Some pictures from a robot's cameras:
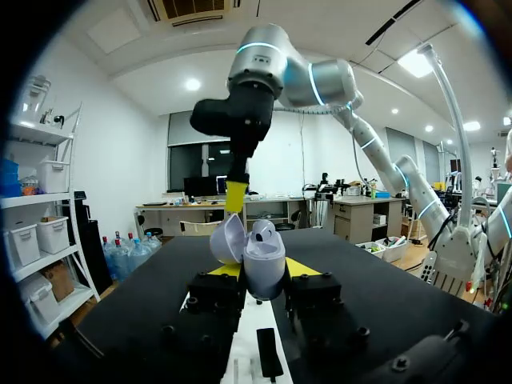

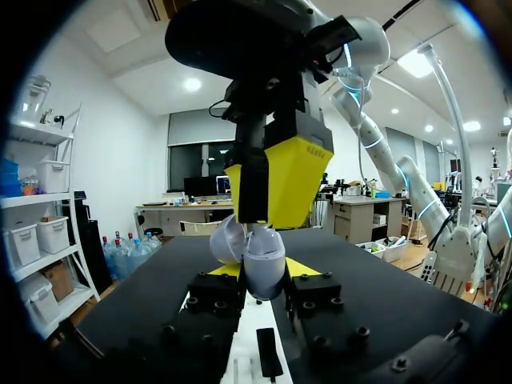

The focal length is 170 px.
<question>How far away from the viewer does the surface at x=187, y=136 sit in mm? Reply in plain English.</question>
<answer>Along the camera's viewing axis, the surface at x=187, y=136 is 2772 mm out.</answer>
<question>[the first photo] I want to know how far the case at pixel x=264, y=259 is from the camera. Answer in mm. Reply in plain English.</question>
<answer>In camera coordinates, the case at pixel x=264, y=259 has a depth of 90 mm.</answer>
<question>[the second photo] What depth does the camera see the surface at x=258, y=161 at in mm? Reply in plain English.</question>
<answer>Measured from the camera, the surface at x=258, y=161 is 110 mm away.</answer>
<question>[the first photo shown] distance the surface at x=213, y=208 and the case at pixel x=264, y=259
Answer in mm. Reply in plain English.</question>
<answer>From the surface at x=213, y=208 to the case at pixel x=264, y=259 it is 2168 mm.</answer>
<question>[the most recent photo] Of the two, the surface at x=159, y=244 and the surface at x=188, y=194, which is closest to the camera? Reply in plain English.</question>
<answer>Between the surface at x=159, y=244 and the surface at x=188, y=194, the one closer to the camera is the surface at x=159, y=244.</answer>
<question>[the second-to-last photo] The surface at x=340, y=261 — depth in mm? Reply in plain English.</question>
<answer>The z-distance from the camera to the surface at x=340, y=261 is 394 mm.</answer>
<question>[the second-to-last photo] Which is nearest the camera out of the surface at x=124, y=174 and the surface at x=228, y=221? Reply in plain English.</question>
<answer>Depth-wise, of the surface at x=124, y=174 and the surface at x=228, y=221, the nearer is the surface at x=228, y=221.</answer>
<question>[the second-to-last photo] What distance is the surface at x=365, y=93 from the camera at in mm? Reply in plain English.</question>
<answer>Judging by eye, the surface at x=365, y=93 is 2046 mm from the camera.</answer>
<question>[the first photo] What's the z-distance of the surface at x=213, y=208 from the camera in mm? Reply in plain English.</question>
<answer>In camera coordinates, the surface at x=213, y=208 has a depth of 2152 mm.</answer>
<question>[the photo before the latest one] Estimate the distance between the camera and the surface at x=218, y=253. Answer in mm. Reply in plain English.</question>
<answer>The range from the camera to the surface at x=218, y=253 is 100 mm.</answer>
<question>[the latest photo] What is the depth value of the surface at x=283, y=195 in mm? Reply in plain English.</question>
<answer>Measured from the camera, the surface at x=283, y=195 is 72 mm away.</answer>
